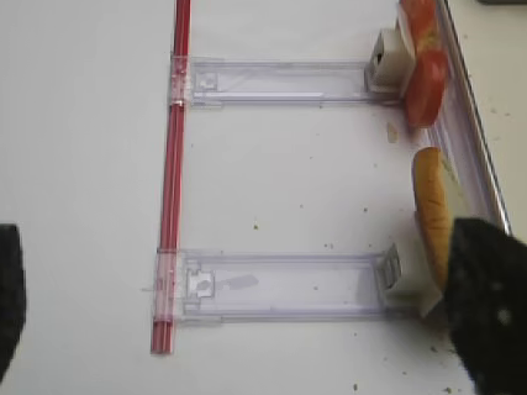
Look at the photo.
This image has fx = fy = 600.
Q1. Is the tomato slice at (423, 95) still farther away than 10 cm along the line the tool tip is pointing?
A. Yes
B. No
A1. A.

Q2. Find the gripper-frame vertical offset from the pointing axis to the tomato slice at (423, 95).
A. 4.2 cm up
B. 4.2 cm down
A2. B.

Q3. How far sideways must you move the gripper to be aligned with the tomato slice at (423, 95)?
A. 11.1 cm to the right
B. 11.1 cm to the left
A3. A.

